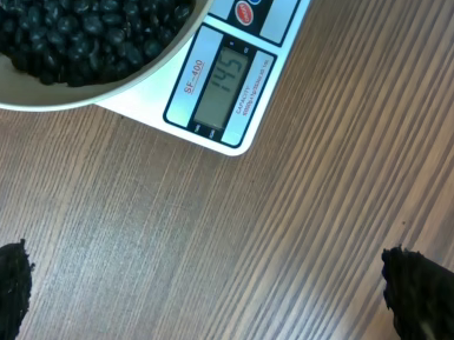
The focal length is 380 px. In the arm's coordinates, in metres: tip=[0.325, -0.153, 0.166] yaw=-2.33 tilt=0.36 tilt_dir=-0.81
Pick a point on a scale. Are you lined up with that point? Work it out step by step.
Scale: at (204, 99)
Going straight down, the gripper lands at: (210, 156)
Offset right in the picture ≈ -0.004 m
Offset up in the picture ≈ 0.040 m
Picture right, in the arm's axes = (cos(yaw), sin(yaw)) = (cos(-2.33), sin(-2.33)) = (-0.688, -0.725)
Picture up, in the arm's axes = (-sin(yaw), cos(yaw)) = (0.725, -0.688)
Move = offset right × picture right + offset up × picture up = -0.004 × (-0.688, -0.725) + 0.040 × (0.725, -0.688) = (0.032, -0.025) m
Goal = tip + move = (0.325, -0.153) + (0.032, -0.025) = (0.357, -0.178) m
Length of the move = √(0.032² + (-0.025)²) = 0.041 m
Lined up (within 0.02 m)? 0.041 ≥ 0.02, so no
